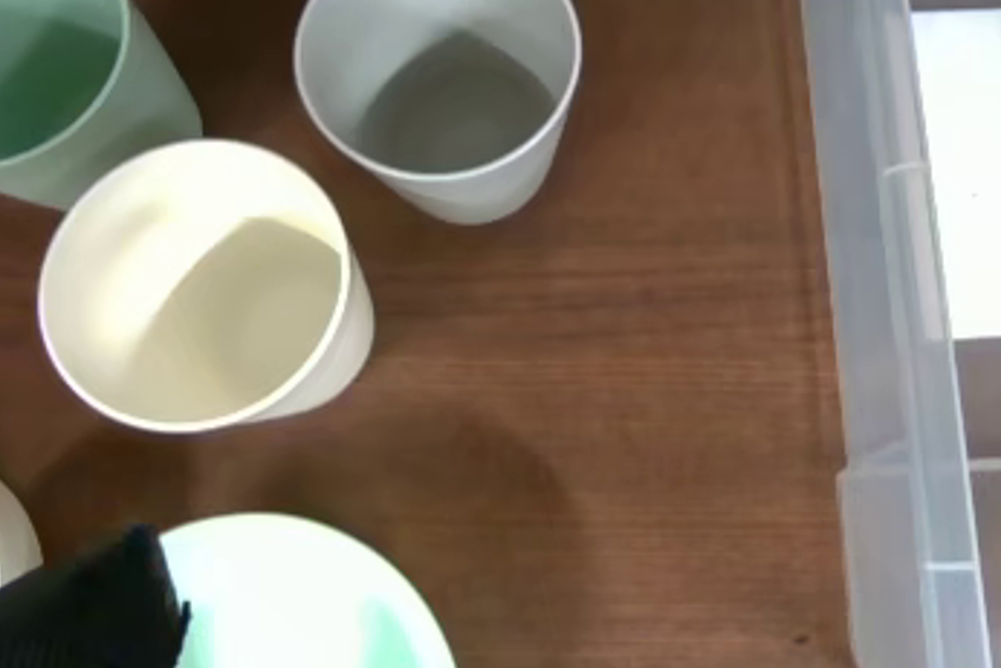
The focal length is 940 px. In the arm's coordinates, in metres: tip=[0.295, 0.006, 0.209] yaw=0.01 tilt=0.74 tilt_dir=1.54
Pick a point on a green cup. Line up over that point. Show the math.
Green cup: pixel (10, 88)
Going straight down, the gripper lands at: (608, 525)
Gap right in the picture ≈ -0.200 m
Gap up in the picture ≈ 0.137 m
Picture right, in the arm's axes = (cos(yaw), sin(yaw)) = (cos(0.01), sin(0.01)) = (1.000, 0.010)
Picture up, in the arm's axes = (-sin(yaw), cos(yaw)) = (-0.010, 1.000)
Move = gap right × picture right + gap up × picture up = -0.200 × (1.000, 0.010) + 0.137 × (-0.010, 1.000) = (-0.201, 0.135) m
Target = tip + move = (0.295, 0.006) + (-0.201, 0.135) = (0.094, 0.141) m
Length of the move = √((-0.201)² + 0.135²) = 0.242 m
Lined up before moving (within 0.02 m)? 0.242 ≥ 0.02, so no
